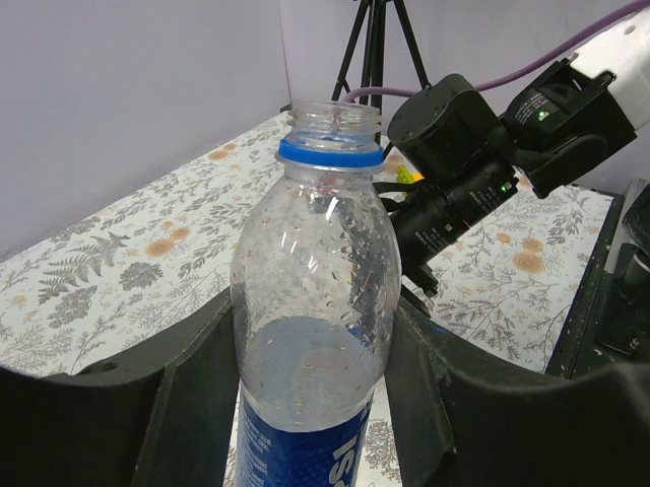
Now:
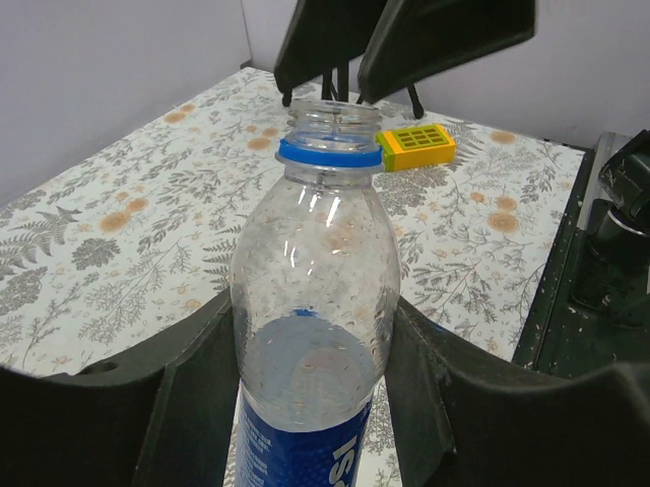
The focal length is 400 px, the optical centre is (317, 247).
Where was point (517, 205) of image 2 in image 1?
[543, 246]
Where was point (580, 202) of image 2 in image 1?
[608, 246]
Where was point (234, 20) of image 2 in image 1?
[276, 69]
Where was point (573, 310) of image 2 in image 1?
[599, 352]
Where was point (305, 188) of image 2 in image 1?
moved
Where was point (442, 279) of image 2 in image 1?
[466, 315]
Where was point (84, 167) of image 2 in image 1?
[135, 198]
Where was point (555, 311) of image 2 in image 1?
[580, 353]
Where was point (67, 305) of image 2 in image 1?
[113, 322]
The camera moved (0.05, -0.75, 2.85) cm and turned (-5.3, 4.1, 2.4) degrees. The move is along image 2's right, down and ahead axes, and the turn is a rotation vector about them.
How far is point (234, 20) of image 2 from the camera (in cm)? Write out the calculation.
Same point in image 1: (276, 69)
Lens distortion: small
With the camera's turn undone = (276, 69) rotated by (5.3, -4.1, -2.4) degrees = (235, 23)
Disparity in y = 23 - 20 = 3 px, too small to triangulate
Depth by eye ≈ 85.7 cm
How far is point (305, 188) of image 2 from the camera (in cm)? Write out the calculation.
Same point in image 1: it moved, so can't triangulate
Depth by eye ≈ 11.5 cm
